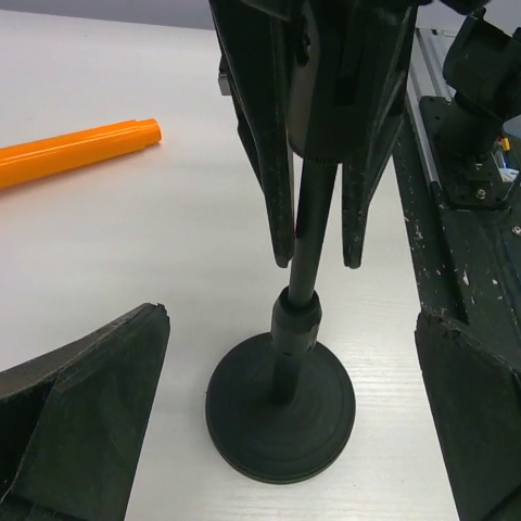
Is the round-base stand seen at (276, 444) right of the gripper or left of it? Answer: Left.
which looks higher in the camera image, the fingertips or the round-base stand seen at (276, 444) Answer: The fingertips.
